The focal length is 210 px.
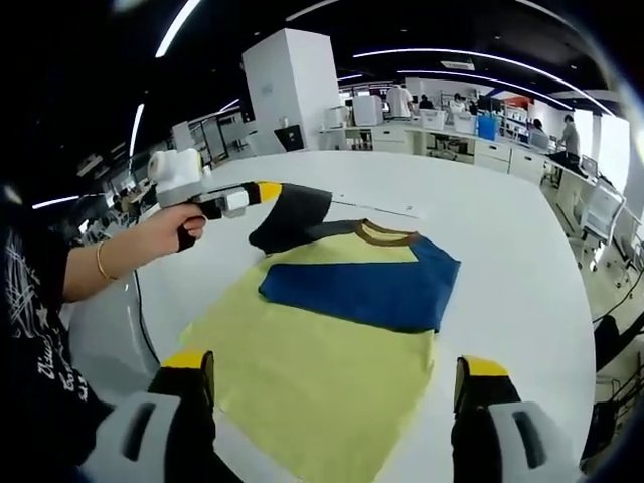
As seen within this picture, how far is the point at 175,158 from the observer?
0.588ft

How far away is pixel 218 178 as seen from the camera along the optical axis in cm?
122.8

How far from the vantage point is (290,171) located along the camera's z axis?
93.0 cm

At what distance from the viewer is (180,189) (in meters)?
0.194

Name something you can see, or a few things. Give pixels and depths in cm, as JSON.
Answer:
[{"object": "square white pillar", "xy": [292, 86], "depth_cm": 209.2}, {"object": "garment", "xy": [332, 332], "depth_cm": 27.4}]

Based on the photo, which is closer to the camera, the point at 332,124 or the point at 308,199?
the point at 308,199

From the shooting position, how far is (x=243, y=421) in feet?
0.603

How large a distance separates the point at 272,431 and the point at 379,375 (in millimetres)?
143

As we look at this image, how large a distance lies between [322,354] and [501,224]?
1.636ft

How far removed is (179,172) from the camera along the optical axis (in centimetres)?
18.8

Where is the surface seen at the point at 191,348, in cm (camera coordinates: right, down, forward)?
(-23.0, 14.9, 27.1)

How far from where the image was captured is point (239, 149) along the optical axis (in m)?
5.128

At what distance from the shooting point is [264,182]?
0.918 ft

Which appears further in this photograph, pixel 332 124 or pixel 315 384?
pixel 332 124

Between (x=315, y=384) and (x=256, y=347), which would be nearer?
(x=315, y=384)

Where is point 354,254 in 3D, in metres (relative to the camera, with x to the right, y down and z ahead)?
(0.043, -0.008, 0.389)

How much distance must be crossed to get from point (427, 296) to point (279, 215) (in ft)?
0.829

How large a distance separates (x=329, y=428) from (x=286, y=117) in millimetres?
3176
